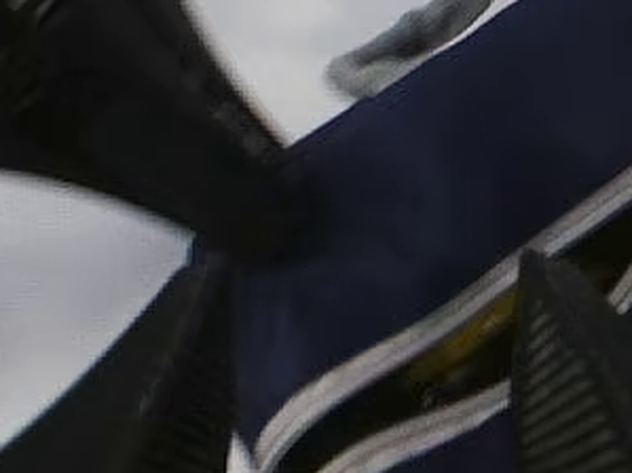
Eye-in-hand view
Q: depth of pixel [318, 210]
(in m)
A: 0.256 metres
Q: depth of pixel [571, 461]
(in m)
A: 0.096 metres
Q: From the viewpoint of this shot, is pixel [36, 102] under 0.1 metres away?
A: Nope
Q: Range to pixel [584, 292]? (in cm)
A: 10.6 centimetres
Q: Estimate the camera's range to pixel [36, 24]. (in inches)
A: 8.8 inches
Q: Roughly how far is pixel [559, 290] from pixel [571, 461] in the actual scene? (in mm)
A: 18 millimetres
